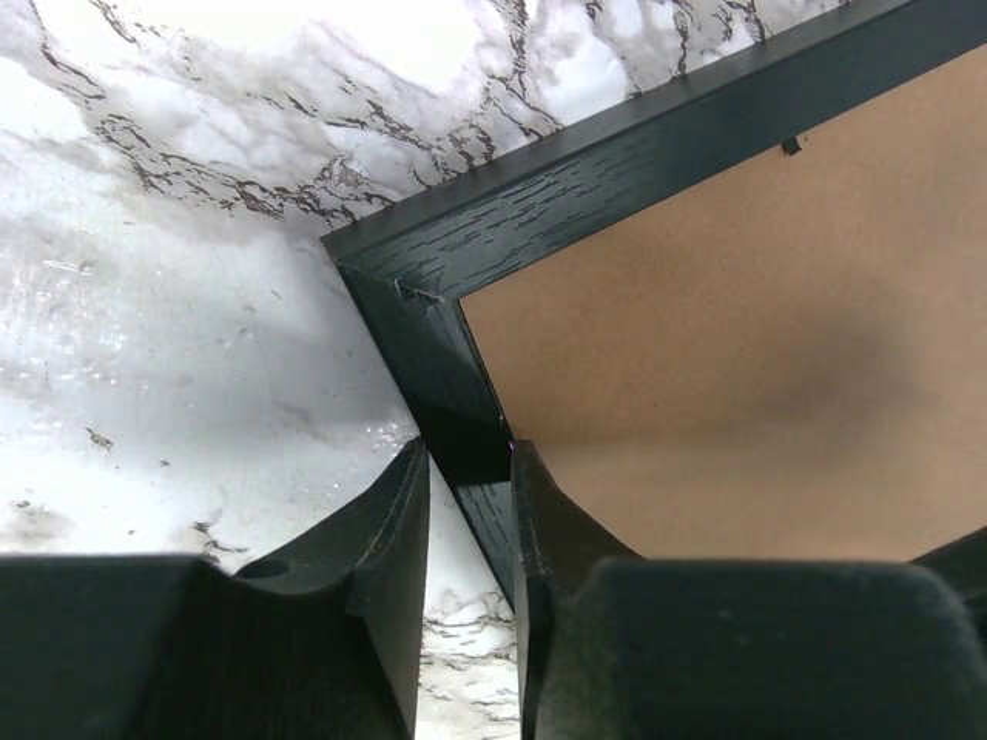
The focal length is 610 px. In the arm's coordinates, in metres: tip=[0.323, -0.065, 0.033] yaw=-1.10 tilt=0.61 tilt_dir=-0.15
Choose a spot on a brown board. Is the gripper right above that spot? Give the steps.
Brown board: at (745, 370)
Where the gripper would land: (470, 452)
Error right in the image ≈ 0.087 m
Error up in the image ≈ 0.007 m
Image right, in the arm's axes = (cos(yaw), sin(yaw)) = (cos(-1.10), sin(-1.10)) = (0.454, -0.891)
Image up, in the arm's axes = (-sin(yaw), cos(yaw)) = (0.891, 0.454)
Move = error right * image right + error up * image up = 0.087 * (0.454, -0.891) + 0.007 * (0.891, 0.454) = (0.046, -0.074) m
Goal = tip + move = (0.323, -0.065) + (0.046, -0.074) = (0.369, -0.139) m
Distance to move = sqrt(0.046^2 + (-0.074)^2) = 0.087 m
Lined up (within 0.02 m)? 0.087 >= 0.02, so no
